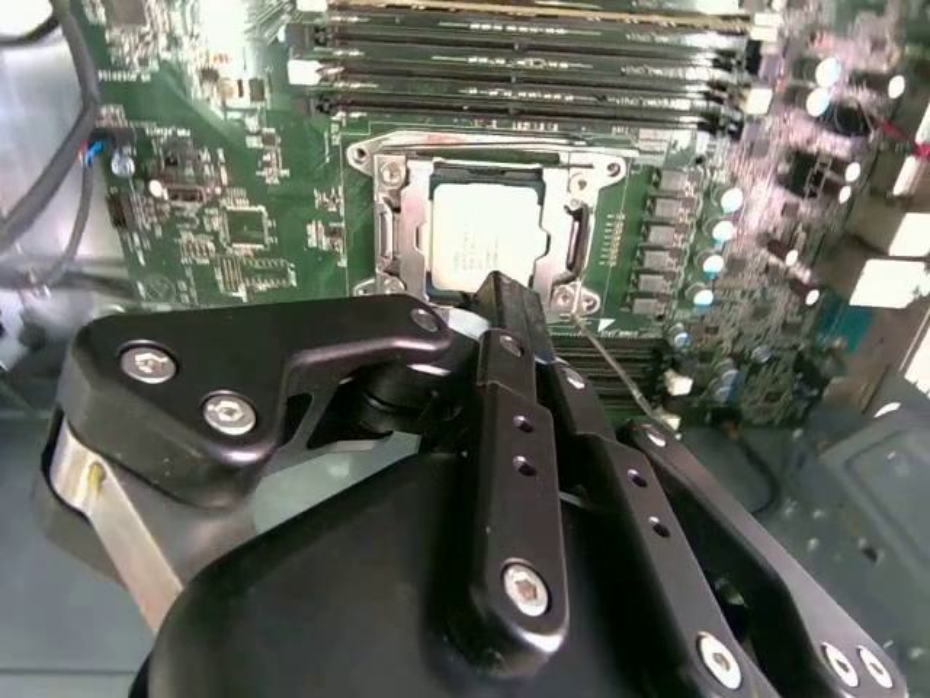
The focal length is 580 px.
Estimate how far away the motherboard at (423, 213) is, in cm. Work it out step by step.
Physical size ≈ 28.5 cm
Endpoints: (109, 213), (850, 213)
Size in the image = 850 - 109 = 741 px
Distance from the camera = focal length · physical size / size in the image = 580 · 28.5 / 741 = 22.3 cm
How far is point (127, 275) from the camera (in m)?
0.249
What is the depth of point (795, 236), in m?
0.227
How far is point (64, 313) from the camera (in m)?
0.261
